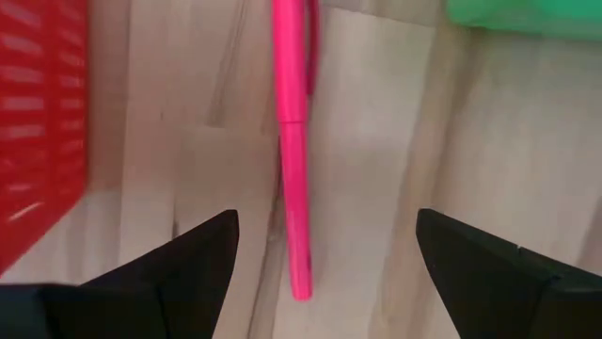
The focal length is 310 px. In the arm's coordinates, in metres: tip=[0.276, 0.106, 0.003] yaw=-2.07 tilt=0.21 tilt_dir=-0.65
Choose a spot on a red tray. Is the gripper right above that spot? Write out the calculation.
Red tray: pixel (38, 123)
Going straight down, the gripper lands at: (326, 210)
Gap right in the image ≈ -0.085 m
Gap up in the image ≈ 0.037 m
Image right, in the arm's axes = (cos(yaw), sin(yaw)) = (cos(-2.07), sin(-2.07)) = (-0.479, -0.878)
Image up, in the arm's axes = (-sin(yaw), cos(yaw)) = (0.878, -0.479)
Move = gap right × image right + gap up × image up = -0.085 × (-0.479, -0.878) + 0.037 × (0.878, -0.479) = (0.073, 0.057) m
Target = tip + move = (0.276, 0.106) + (0.073, 0.057) = (0.349, 0.163) m
Length of the move = √(0.073² + 0.057²) = 0.093 m
Lined up (within 0.02 m)? 0.093 ≥ 0.02, so no
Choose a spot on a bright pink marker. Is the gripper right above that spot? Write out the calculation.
Bright pink marker: pixel (293, 160)
Going straight down, the gripper lands at: (326, 210)
Gap right in the image ≈ -0.014 m
Gap up in the image ≈ 0.023 m
Image right, in the arm's axes = (cos(yaw), sin(yaw)) = (cos(-2.07), sin(-2.07)) = (-0.479, -0.878)
Image up, in the arm's axes = (-sin(yaw), cos(yaw)) = (0.878, -0.479)
Move = gap right × image right + gap up × image up = -0.014 × (-0.479, -0.878) + 0.023 × (0.878, -0.479) = (0.027, 0.001) m
Target = tip + move = (0.276, 0.106) + (0.027, 0.001) = (0.303, 0.107) m
Length of the move = √(0.027² + 0.001²) = 0.027 m
Lined up (within 0.02 m)? 0.027 ≥ 0.02, so no
